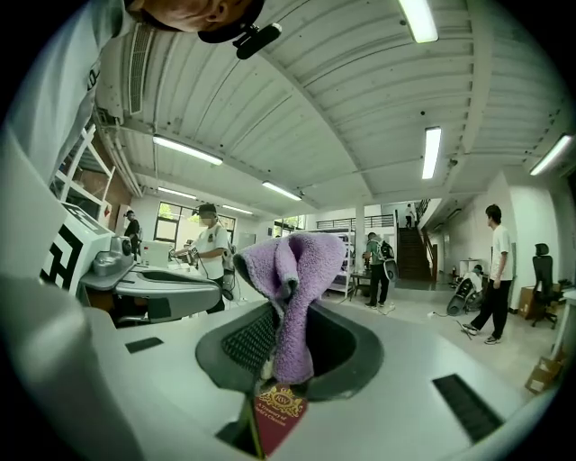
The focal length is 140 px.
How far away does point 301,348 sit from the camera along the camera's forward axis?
0.273 ft

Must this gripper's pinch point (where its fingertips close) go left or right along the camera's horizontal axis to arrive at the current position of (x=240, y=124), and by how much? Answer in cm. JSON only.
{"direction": "left", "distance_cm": 87.7}

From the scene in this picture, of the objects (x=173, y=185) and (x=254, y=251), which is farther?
(x=173, y=185)

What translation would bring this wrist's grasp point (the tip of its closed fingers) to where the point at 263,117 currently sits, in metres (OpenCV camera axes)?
(-0.446, -1.932, 1.691)

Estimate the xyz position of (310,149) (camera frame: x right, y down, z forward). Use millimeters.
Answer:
(391, -1688, 2504)

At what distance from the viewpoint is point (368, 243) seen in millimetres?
3118

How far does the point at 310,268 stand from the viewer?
10.1 cm

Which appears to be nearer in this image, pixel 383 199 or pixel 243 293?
pixel 243 293

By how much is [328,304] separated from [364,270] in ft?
13.72

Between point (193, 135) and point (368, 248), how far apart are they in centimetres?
469.1

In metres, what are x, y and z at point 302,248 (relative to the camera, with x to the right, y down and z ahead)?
(0.010, 0.013, 0.111)

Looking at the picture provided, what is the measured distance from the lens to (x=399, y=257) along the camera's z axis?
156.36 inches

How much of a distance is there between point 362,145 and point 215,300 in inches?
120.82

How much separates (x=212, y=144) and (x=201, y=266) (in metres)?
2.52

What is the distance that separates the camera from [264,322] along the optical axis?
0.256ft

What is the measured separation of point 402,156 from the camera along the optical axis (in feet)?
6.98

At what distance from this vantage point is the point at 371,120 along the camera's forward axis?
1.60 metres

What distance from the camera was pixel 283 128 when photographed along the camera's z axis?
6.639 ft

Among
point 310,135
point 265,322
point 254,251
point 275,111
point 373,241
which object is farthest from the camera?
point 373,241

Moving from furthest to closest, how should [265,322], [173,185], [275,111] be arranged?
[173,185] → [275,111] → [265,322]

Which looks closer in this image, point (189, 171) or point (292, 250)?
point (292, 250)

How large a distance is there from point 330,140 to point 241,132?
167.4 centimetres

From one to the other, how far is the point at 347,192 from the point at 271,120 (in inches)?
121.57

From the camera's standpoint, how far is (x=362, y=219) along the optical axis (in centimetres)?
413.1

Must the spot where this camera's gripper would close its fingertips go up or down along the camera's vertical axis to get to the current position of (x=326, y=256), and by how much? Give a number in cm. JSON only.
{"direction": "up", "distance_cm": 3.4}

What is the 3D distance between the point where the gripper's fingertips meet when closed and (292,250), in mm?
39

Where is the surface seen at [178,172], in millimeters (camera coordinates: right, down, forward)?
(-3355, -1791, 3159)
